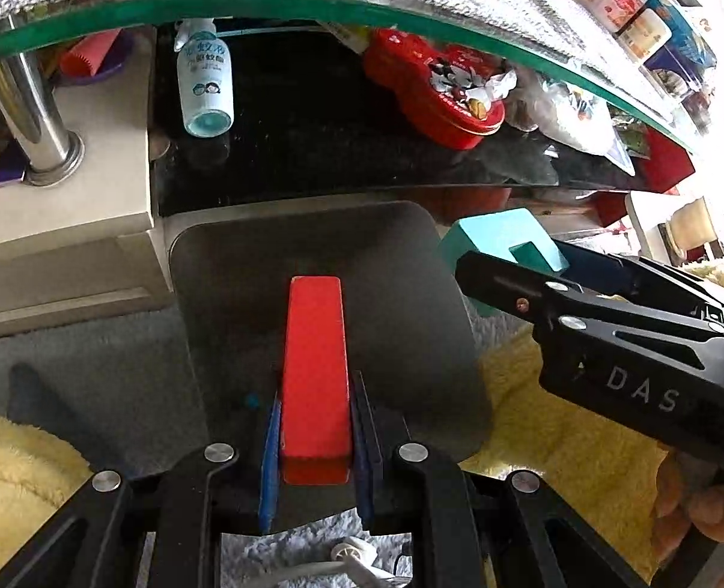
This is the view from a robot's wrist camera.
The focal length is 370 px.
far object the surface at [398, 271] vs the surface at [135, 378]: surface at [135, 378]
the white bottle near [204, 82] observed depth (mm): 219
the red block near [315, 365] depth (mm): 112
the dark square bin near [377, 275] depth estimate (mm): 250
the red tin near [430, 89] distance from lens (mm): 295
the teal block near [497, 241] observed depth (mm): 154
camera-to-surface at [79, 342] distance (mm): 342
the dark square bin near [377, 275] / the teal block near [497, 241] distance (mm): 109
